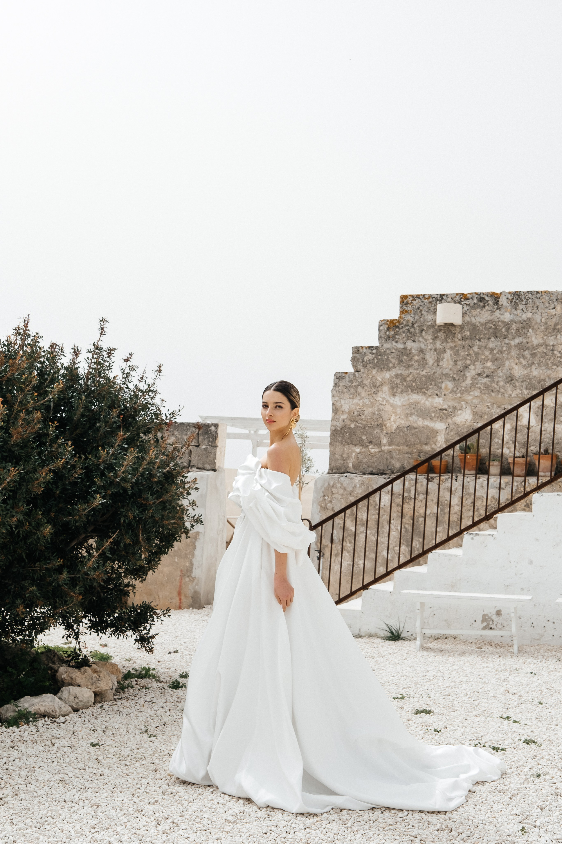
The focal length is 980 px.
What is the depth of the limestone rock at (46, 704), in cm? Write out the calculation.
Edge pixels: (15, 702), (72, 710)
Physical size ≈ 32.5 cm
Size in pixels = √((72 − 15)² + (710 − 702)²) = 58 px
Distance = focal length × physical size ÷ size in pixels = 980 × 32.5 ÷ 58 = 549.1 cm
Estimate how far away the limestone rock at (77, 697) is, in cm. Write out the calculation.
Edge pixels: (56, 697), (94, 698)
Physical size ≈ 21.6 cm
Size in pixels = √((94 − 56)² + (698 − 697)²) = 38 px
Distance = focal length × physical size ÷ size in pixels = 980 × 21.6 ÷ 38 = 557.1 cm
